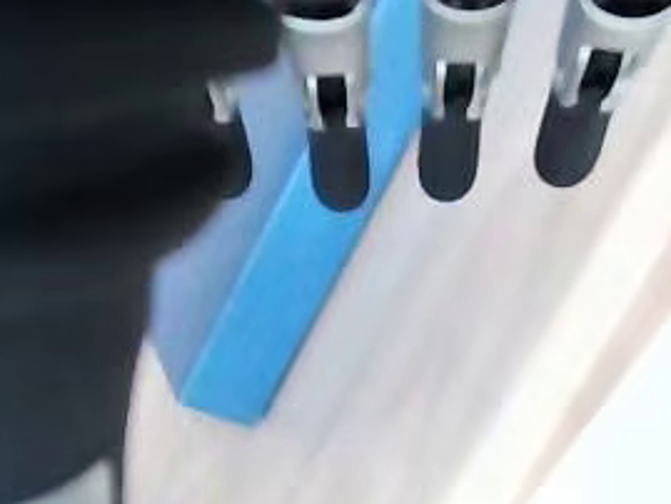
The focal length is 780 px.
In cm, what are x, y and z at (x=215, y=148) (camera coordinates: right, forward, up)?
(-0.9, 6.2, 0.8)

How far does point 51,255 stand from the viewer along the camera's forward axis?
5.1cm

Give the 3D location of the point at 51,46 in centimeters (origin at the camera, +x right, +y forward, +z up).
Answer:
(-1.6, 4.7, 1.1)

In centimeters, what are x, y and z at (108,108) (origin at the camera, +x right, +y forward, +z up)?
(-1.4, 5.2, 0.9)

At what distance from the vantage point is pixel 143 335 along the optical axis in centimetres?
6.4

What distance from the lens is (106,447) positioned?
0.205ft

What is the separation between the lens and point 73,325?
0.181ft

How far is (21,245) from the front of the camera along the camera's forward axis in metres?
0.050

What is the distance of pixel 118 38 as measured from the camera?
1.97 inches

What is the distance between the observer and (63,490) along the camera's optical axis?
0.061 meters

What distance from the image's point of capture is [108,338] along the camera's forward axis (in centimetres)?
5.9

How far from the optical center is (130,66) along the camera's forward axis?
51mm
